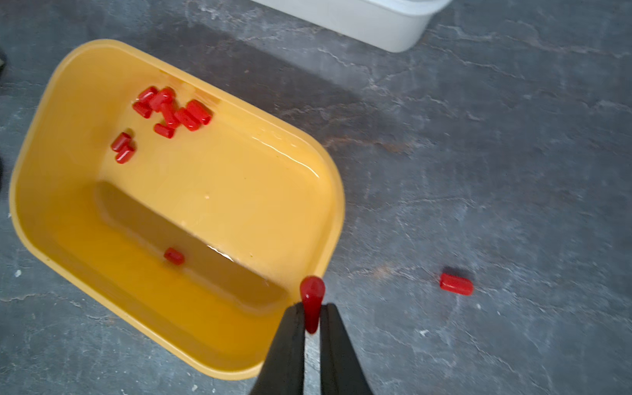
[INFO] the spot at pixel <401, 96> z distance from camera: 220 millimetres
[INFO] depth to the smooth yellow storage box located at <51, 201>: 213 millimetres
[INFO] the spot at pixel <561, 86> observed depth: 205 millimetres
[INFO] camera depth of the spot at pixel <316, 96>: 229 millimetres
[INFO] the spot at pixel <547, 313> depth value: 212 millimetres
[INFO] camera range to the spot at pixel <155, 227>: 248 millimetres
